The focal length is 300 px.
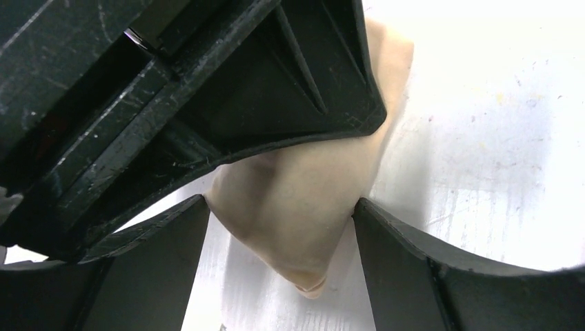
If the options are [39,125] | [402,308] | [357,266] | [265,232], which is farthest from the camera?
[357,266]

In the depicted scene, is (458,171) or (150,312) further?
(458,171)

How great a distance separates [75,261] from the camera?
0.066 metres

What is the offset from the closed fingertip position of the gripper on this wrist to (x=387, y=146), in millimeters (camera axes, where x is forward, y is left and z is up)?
(2, -54, 28)

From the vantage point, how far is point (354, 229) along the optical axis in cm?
15.2

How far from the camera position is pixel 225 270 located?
17.2cm

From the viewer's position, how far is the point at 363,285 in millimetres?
148

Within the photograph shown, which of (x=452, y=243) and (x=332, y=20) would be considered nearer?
(x=332, y=20)

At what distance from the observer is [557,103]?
131mm

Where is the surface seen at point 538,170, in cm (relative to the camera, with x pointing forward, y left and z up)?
(13.0, -11.0, -0.1)

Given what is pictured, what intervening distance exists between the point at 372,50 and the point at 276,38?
52 millimetres

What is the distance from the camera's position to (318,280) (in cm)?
13.1

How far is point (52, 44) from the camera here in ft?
0.162

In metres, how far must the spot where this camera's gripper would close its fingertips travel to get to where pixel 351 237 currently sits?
0.040

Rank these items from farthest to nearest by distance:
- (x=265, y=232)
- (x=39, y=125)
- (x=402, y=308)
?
1. (x=265, y=232)
2. (x=402, y=308)
3. (x=39, y=125)

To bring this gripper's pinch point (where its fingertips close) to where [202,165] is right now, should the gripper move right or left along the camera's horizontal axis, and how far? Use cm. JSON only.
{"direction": "left", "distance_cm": 1.8}

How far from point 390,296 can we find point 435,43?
0.125 m

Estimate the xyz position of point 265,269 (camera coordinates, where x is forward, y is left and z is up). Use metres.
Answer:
(0.165, 0.014, -0.056)

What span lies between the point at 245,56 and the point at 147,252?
0.063 metres

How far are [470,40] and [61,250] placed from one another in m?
0.178

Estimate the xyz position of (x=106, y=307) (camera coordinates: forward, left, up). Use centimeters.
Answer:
(6.9, 4.3, -3.2)

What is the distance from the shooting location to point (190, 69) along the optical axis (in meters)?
0.063

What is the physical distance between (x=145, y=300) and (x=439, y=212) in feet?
0.416

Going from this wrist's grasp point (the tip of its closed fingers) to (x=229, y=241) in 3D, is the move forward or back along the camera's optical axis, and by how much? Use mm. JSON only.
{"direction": "forward", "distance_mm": 24}

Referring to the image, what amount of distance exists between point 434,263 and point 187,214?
90mm

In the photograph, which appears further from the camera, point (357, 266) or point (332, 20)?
point (357, 266)

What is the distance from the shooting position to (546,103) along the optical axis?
132 millimetres
